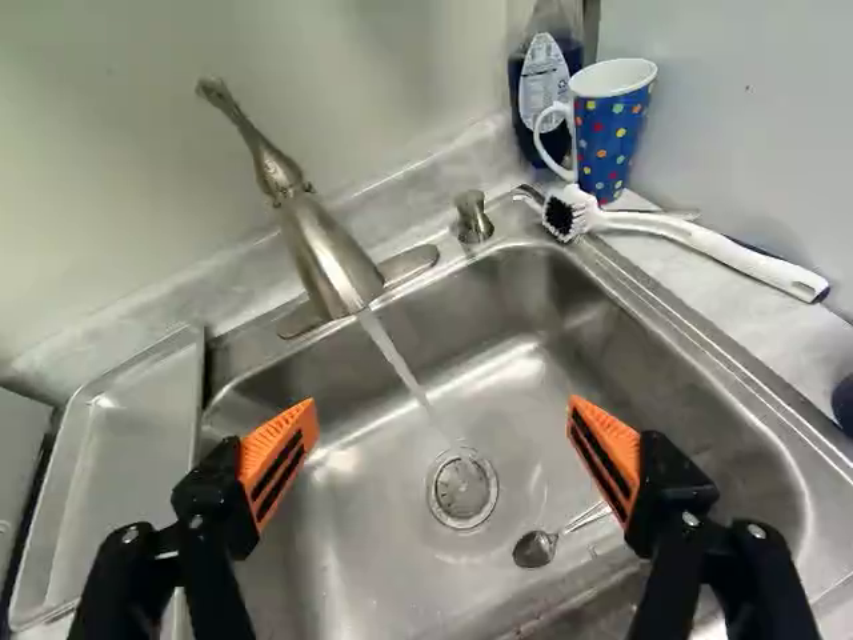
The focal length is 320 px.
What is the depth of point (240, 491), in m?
0.12
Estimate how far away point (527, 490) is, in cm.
45.8
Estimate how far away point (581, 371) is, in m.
0.49
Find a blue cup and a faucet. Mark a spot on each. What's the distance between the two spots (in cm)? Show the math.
Blue cup: at (613, 142), depth ≈ 36.0 cm
Faucet: at (327, 260), depth ≈ 20.0 cm
Difference across the image ≈ 32.1 cm
Depth difference = 36.0 - 20.0 = 16.0 cm
Total distance = √(difference across the image² + depth difference²) = √(32.1² + 16.0²) = 35.9 cm
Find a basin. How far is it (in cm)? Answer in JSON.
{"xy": [533, 460], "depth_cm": 47.6}
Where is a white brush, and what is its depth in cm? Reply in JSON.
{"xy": [707, 242], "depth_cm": 33.8}
